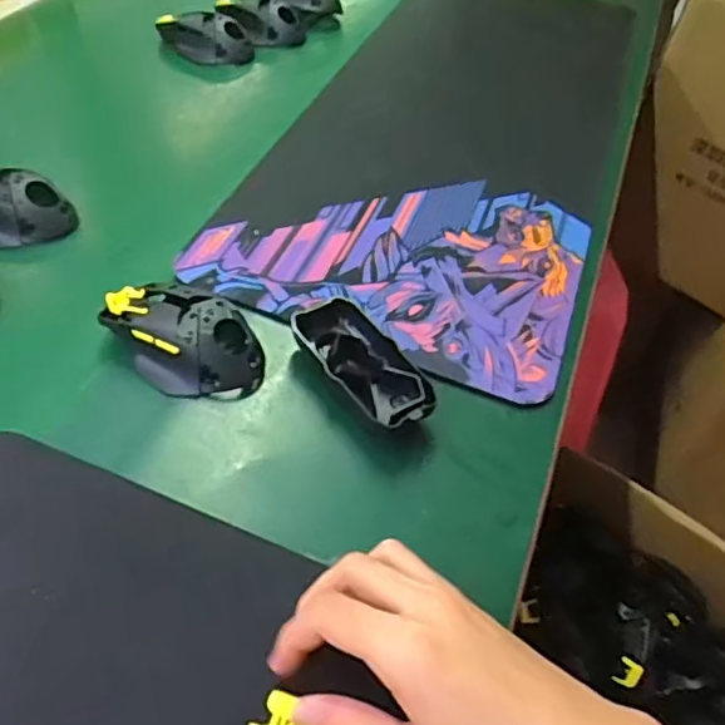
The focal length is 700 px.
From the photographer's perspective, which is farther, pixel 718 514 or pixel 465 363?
pixel 718 514

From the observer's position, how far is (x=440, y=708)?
28.7cm

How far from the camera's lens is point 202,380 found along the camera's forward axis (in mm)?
456

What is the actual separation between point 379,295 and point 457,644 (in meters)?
0.300

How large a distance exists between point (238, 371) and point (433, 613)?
21.7 centimetres

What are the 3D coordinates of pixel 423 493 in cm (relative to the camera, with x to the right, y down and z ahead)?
(3.8, 8.3, 44.3)

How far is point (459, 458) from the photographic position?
0.457m

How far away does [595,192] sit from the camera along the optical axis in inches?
27.95

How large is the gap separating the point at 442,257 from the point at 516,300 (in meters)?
0.071

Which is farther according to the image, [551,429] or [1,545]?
[551,429]

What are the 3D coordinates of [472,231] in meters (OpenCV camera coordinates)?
(0.095, -0.114, 0.609)

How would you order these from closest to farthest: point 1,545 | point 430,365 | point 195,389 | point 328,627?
point 328,627 < point 1,545 < point 195,389 < point 430,365

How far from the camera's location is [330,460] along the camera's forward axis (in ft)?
1.497

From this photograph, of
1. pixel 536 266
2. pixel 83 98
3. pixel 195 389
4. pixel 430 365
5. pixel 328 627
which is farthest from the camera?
pixel 83 98

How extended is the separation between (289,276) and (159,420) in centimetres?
14.7

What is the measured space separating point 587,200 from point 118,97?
0.552m

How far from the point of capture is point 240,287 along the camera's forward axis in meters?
0.527

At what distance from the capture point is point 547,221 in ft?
2.060

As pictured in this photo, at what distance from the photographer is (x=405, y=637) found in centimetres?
29.8

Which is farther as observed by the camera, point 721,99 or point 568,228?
point 721,99

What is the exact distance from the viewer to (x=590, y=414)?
3.626 ft

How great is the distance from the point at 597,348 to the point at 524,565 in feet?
2.267

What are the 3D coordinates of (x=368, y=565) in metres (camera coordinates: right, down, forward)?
(0.003, 0.099, 0.343)
